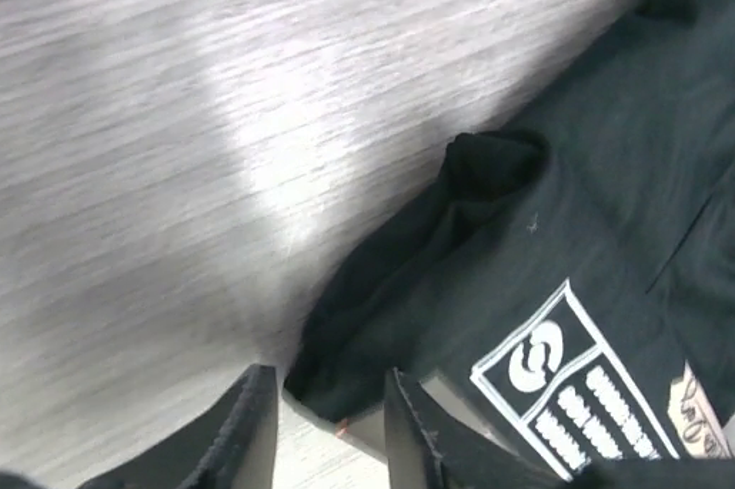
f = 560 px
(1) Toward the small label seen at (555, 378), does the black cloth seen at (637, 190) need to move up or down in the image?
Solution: down
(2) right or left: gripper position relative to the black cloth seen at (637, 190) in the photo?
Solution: left
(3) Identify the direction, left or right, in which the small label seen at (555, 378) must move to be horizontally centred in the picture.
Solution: left
